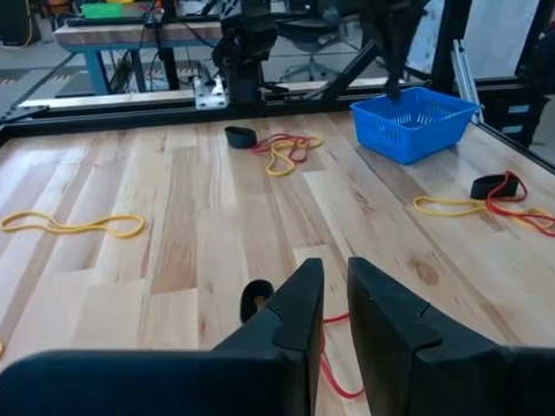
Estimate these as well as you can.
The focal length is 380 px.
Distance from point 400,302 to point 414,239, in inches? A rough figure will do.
12 in
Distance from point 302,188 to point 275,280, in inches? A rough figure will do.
6 in
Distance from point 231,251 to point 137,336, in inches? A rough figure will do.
4 in
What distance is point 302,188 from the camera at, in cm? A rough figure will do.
45 cm
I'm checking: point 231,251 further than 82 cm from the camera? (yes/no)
No
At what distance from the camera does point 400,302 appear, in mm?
74 mm
